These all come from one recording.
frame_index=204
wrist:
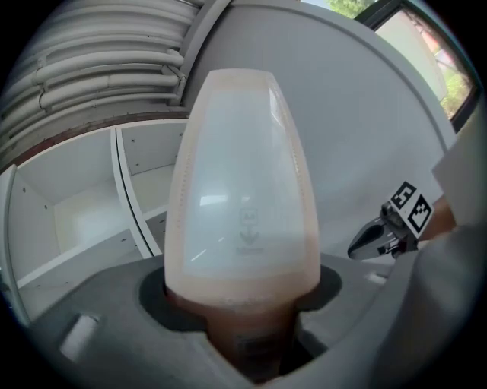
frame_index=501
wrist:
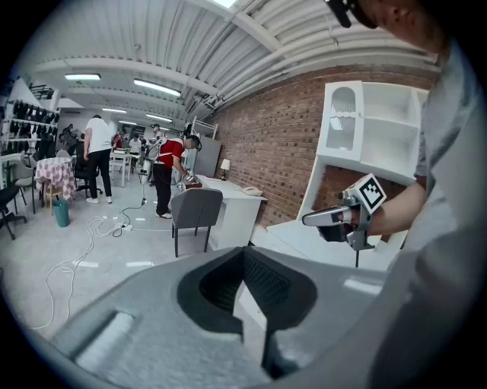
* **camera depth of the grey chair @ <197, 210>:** 88.1 cm
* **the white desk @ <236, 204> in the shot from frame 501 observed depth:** 116.0 cm
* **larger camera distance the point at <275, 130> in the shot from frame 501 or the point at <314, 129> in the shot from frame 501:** The point at <275, 130> in the shot from frame 501
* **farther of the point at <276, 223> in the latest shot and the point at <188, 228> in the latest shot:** The point at <188, 228> in the latest shot
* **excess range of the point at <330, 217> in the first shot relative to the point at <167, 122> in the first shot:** 18.6 cm
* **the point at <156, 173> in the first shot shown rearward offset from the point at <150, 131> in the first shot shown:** 15.8 cm
